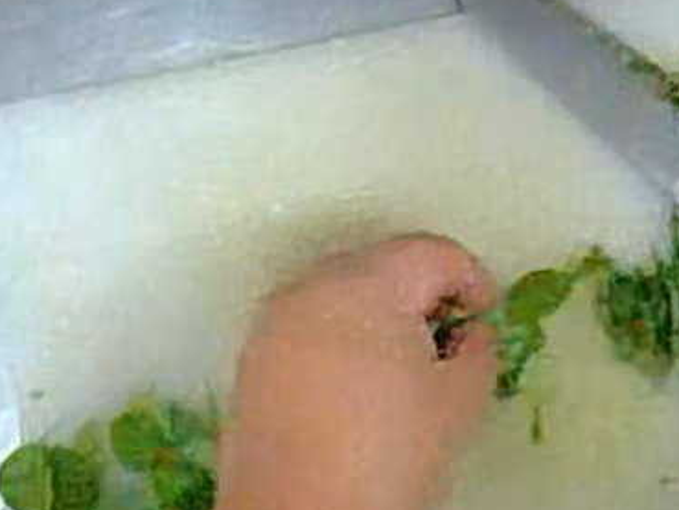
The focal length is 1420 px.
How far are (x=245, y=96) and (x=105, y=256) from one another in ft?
0.282

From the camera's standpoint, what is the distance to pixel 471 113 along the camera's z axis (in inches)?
22.48

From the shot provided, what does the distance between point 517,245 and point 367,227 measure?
0.061m

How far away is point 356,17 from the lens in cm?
58.4

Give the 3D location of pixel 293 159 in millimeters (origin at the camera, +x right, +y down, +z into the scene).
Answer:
(-19, -39, 576)

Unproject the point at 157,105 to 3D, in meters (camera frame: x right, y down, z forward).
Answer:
(-0.074, -0.060, 0.571)

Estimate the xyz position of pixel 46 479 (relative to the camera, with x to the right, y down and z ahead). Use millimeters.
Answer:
(-114, 87, 544)

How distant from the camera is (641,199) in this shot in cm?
55.2

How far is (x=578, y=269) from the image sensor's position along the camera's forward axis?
0.555m

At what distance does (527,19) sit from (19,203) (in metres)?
0.215

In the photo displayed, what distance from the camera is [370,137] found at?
57.4cm

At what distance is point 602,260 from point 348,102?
0.390 feet

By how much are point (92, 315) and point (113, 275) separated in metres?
0.018

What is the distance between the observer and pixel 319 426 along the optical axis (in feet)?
1.517

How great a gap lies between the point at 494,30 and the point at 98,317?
0.196 m

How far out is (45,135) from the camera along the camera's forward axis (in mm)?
561

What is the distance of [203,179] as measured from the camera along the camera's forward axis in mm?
572

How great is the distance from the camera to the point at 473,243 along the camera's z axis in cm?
56.7
